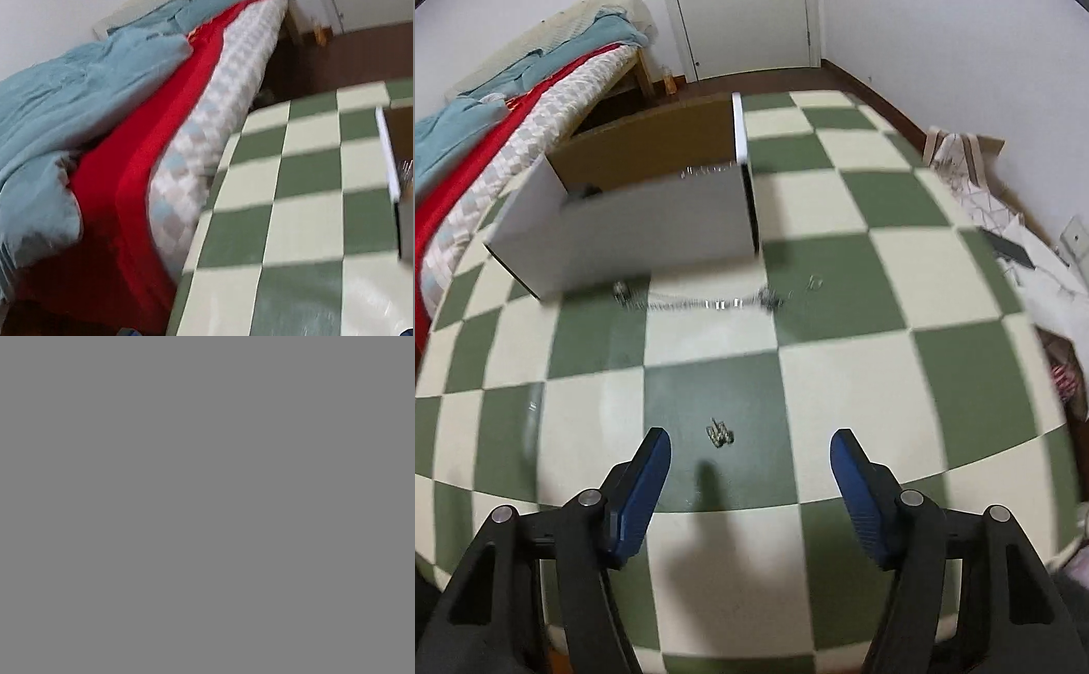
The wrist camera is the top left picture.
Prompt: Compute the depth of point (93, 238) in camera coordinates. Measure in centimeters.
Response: about 48.2 centimeters

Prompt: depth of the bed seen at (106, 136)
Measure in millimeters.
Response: about 674 millimeters

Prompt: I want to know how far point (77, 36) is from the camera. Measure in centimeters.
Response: about 257.1 centimeters

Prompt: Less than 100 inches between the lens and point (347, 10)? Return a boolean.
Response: true

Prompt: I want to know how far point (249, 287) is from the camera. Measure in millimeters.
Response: about 260 millimeters

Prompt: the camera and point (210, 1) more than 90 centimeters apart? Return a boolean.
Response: true

